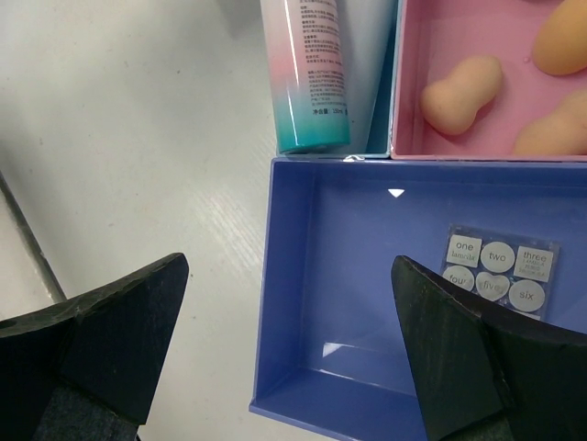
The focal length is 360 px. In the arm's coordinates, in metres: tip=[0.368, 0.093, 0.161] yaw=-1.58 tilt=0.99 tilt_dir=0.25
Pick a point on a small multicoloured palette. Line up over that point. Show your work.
Small multicoloured palette: at (506, 268)
Going straight down, the gripper lands at: (361, 254)
Gap right in the image: about 0.098 m
Gap up in the image: about -0.007 m
Image right, in the arm's axes = (cos(yaw), sin(yaw)) = (cos(-1.58), sin(-1.58)) = (-0.009, -1.000)
Image up, in the arm's axes = (-sin(yaw), cos(yaw)) = (1.000, -0.009)
Move = gap right * image right + gap up * image up = 0.098 * (-0.009, -1.000) + (-0.007) * (1.000, -0.009) = (-0.008, -0.098) m
Target = tip + move = (0.368, 0.093) + (-0.008, -0.098) = (0.360, -0.005) m
Distance to move = sqrt((-0.008)^2 + (-0.098)^2) = 0.098 m
Lined up to begin with (within 0.02 m)? 0.098 >= 0.02, so no
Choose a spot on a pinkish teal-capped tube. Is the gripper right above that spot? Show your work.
Pinkish teal-capped tube: at (303, 39)
Going straight down, the gripper lands at: (361, 254)
Gap right in the image: about -0.008 m
Gap up in the image: about 0.119 m
Image right, in the arm's axes = (cos(yaw), sin(yaw)) = (cos(-1.58), sin(-1.58)) = (-0.009, -1.000)
Image up, in the arm's axes = (-sin(yaw), cos(yaw)) = (1.000, -0.009)
Move = gap right * image right + gap up * image up = -0.008 * (-0.009, -1.000) + 0.119 * (1.000, -0.009) = (0.119, 0.007) m
Target = tip + move = (0.368, 0.093) + (0.119, 0.007) = (0.487, 0.100) m
Distance to move = sqrt(0.119^2 + 0.007^2) = 0.119 m
Lined up (within 0.02 m)? 0.119 >= 0.02, so no
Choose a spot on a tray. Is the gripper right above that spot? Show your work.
Tray: at (333, 377)
Going straight down, the gripper lands at: (361, 254)
Gap right in the image: about -0.023 m
Gap up in the image: about -0.096 m
Image right, in the arm's axes = (cos(yaw), sin(yaw)) = (cos(-1.58), sin(-1.58)) = (-0.009, -1.000)
Image up, in the arm's axes = (-sin(yaw), cos(yaw)) = (1.000, -0.009)
Move = gap right * image right + gap up * image up = -0.023 * (-0.009, -1.000) + (-0.096) * (1.000, -0.009) = (-0.096, 0.024) m
Target = tip + move = (0.368, 0.093) + (-0.096, 0.024) = (0.272, 0.117) m
Distance to move = sqrt((-0.096)^2 + 0.024^2) = 0.099 m
Lined up (within 0.02 m)? 0.099 >= 0.02, so no
